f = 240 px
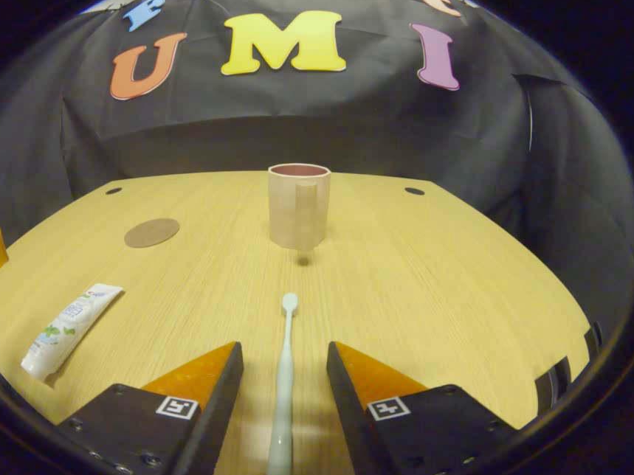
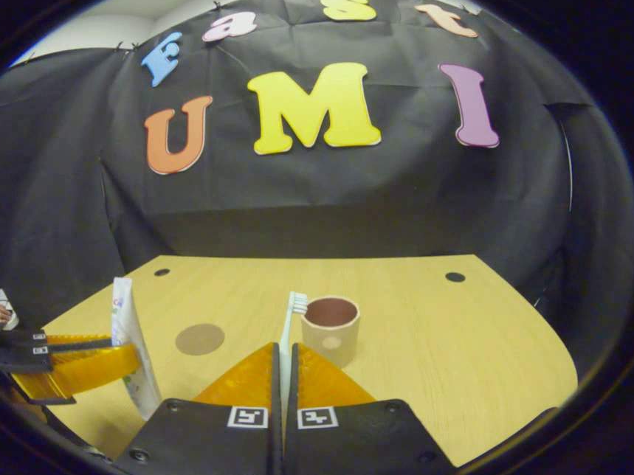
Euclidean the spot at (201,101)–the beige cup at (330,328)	33.4 inches
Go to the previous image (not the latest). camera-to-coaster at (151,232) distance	12.0 inches
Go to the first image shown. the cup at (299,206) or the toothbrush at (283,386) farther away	the cup
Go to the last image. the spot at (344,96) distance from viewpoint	21.4 inches
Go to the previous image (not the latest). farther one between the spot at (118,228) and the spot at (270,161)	the spot at (270,161)
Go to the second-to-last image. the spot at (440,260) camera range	11.4 inches
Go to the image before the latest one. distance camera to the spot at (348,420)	3.0 inches
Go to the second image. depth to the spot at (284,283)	21.4 inches
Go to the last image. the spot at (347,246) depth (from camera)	26.3 inches
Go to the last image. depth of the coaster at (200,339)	13.6 inches
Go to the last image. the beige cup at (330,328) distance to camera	9.7 inches
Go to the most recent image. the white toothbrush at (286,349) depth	5.2 inches
